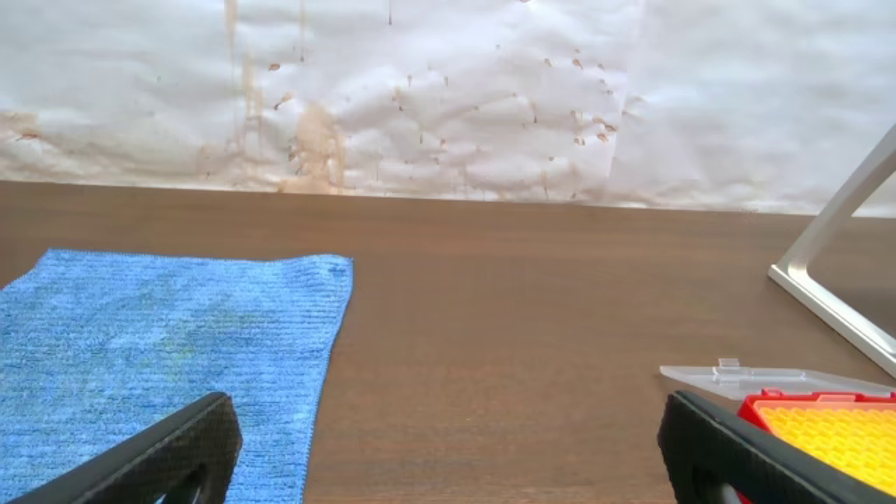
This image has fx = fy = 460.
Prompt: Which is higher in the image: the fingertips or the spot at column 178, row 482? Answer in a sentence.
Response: In the image, the fingertips appear higher than the spot at column 178, row 482.

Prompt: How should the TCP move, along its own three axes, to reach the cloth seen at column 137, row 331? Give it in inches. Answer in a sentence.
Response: The hand-frame displacement from the fingertips to the cloth seen at column 137, row 331 is 10.0 inches to the left, 5.6 inches down and 8.1 inches forward.

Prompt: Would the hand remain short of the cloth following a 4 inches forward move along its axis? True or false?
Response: True.

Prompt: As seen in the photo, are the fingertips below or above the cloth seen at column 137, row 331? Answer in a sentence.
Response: The fingertips appear below the cloth seen at column 137, row 331 in the photo.

